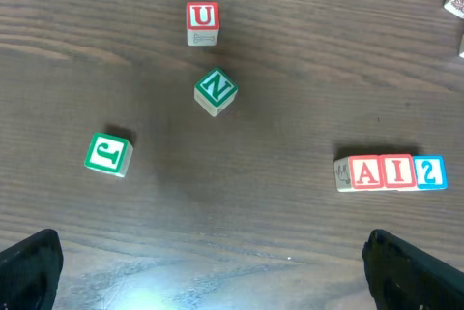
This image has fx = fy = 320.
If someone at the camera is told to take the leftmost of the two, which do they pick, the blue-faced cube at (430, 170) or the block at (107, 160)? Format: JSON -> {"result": "the block"}
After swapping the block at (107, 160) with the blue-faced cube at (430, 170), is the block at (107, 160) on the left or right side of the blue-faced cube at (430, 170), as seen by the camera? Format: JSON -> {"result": "right"}
